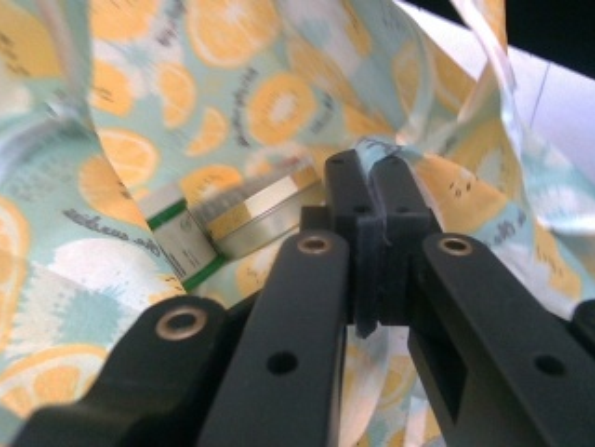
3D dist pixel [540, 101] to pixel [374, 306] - 37.3 centimeters.
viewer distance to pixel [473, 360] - 5.8 centimeters.
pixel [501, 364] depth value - 5.1 centimeters.
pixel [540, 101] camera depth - 36.7 centimeters.
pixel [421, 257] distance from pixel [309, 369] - 3.8 centimeters.
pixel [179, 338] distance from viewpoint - 6.2 centimeters.
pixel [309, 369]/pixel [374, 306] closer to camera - Pixel [309, 369].
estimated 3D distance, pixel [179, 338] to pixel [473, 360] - 4.4 centimeters.
